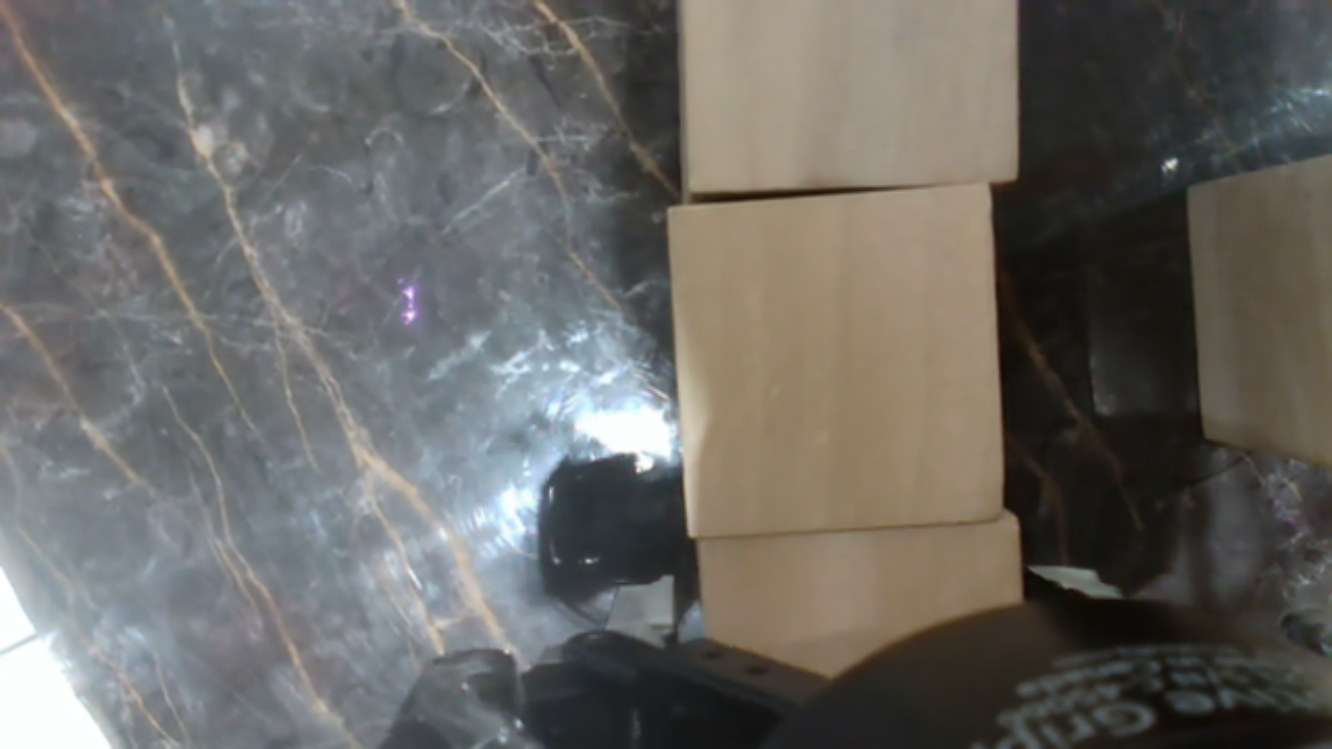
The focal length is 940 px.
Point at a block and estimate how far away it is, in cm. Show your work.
Location: (829, 283)
Endpoints: (827, 195), (850, 529)
Span in pixels = sqrt((850 - 827)^2 + (529 - 195)^2) = 335 px
Actual span: about 6.0 cm
Distance from the camera = focal length * actual span / span in pixels = 940 * 6.0 / 335 = 16.8 cm
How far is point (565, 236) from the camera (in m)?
0.22
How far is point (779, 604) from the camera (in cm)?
17.2
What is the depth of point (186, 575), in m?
0.23
